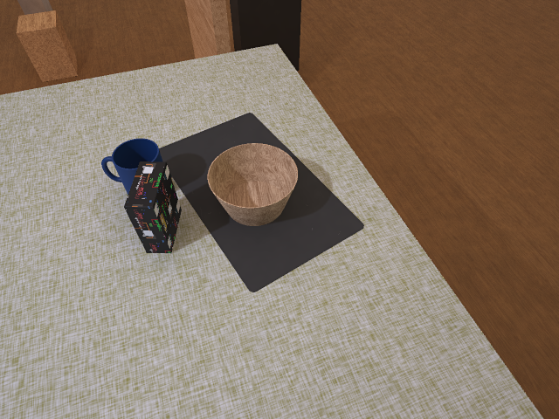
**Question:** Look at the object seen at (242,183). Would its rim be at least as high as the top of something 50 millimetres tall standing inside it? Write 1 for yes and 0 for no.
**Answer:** 1

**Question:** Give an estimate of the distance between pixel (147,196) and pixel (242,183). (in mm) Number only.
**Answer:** 233

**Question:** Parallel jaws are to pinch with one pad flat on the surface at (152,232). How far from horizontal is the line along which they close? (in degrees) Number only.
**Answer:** 0

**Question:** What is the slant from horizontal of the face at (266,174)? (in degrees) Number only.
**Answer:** 73

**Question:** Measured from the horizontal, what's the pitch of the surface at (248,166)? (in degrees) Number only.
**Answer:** 73

